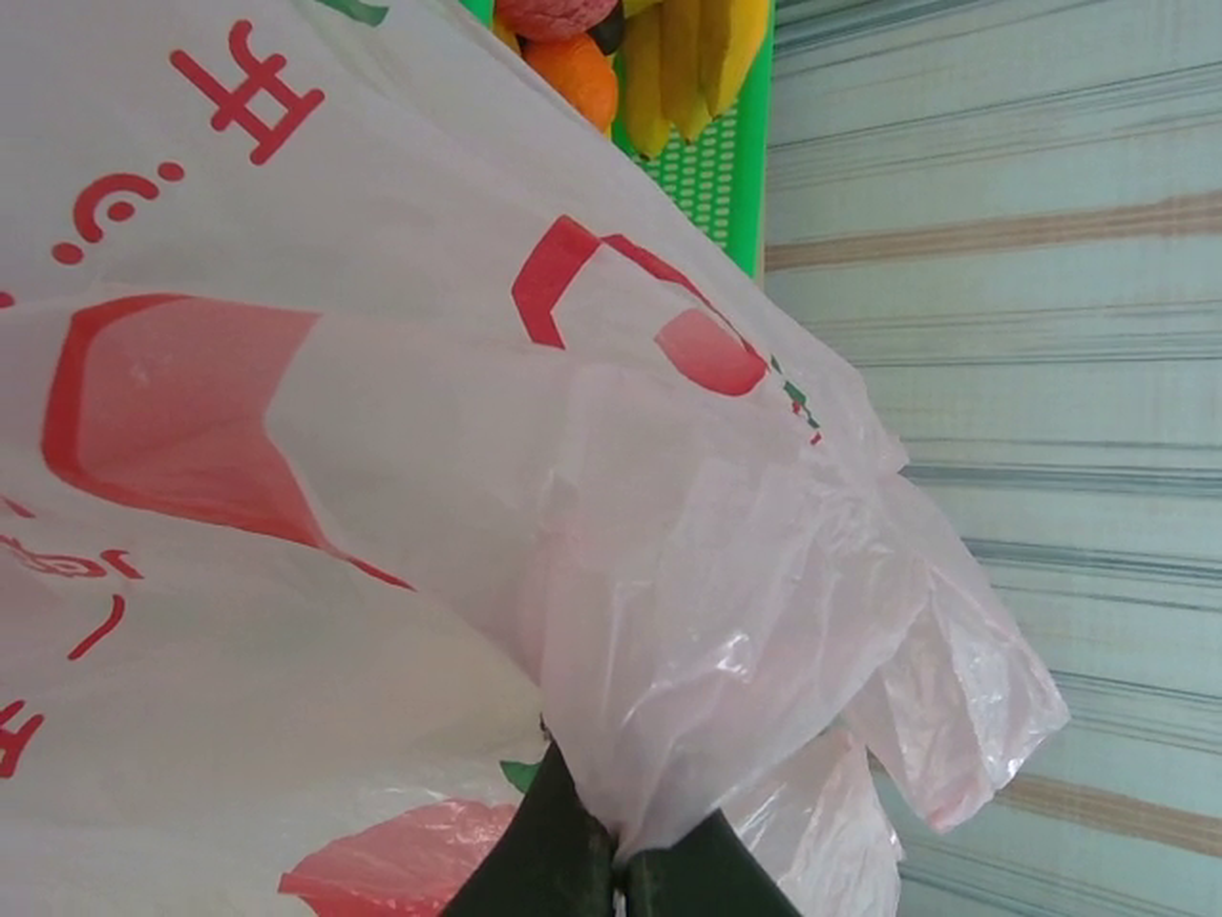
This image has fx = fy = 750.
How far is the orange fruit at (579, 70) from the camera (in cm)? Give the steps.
Actual size: about 4.7 cm
Edge pixels: (551, 42), (616, 107)
Apparent size = sqrt((616 - 551)^2 + (107 - 42)^2) = 92 px
Distance from the camera = focal length * actual size / apparent size = 750 * 4.7 / 92 = 38.3 cm
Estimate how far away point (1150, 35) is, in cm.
62.3
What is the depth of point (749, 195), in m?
0.469
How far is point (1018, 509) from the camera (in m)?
0.693
